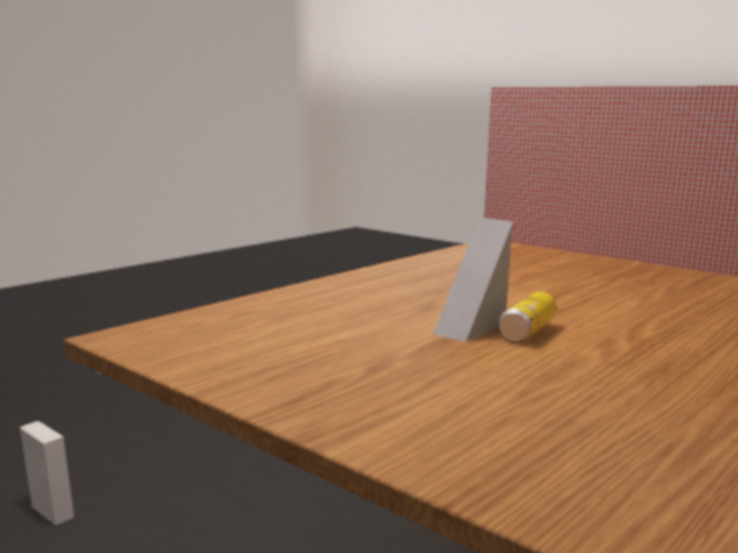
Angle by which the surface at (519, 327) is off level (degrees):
90
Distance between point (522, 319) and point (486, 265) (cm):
11.6
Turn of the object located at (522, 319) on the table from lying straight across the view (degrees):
59
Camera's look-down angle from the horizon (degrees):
13
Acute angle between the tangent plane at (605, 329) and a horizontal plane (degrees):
0
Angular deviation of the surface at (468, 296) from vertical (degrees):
37
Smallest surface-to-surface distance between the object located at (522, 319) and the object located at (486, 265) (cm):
2.2
